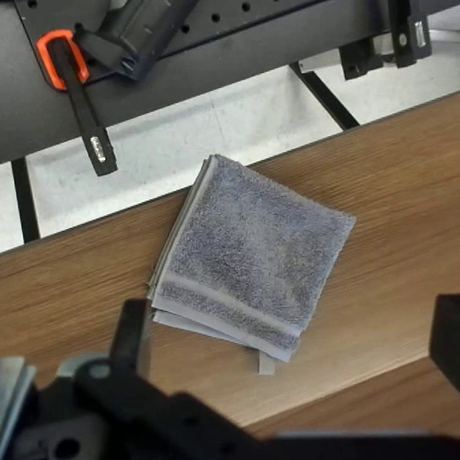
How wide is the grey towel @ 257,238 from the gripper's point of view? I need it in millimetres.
181 mm
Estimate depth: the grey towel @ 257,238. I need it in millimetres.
556 mm
